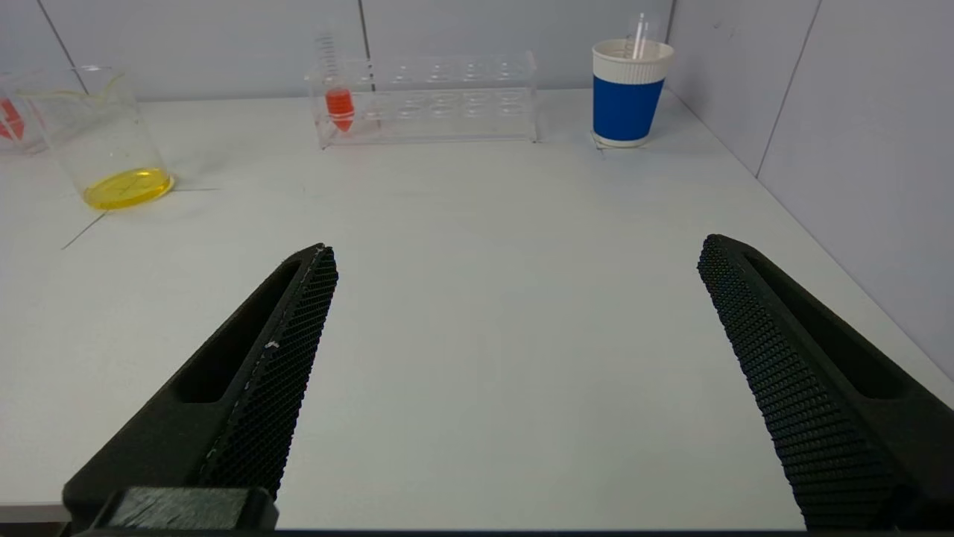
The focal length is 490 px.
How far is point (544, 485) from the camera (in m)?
0.22
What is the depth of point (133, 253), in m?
0.38
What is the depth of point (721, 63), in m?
0.50
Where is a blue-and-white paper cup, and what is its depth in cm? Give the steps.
Position in the image: (627, 79)
Endpoints: (633, 59), (633, 146)
Span in the image = 146 - 59 = 87 px
Real span ~ 8.6 cm
Distance = focal length * real span / span in the image = 490 * 8.6 / 87 = 48.4 cm
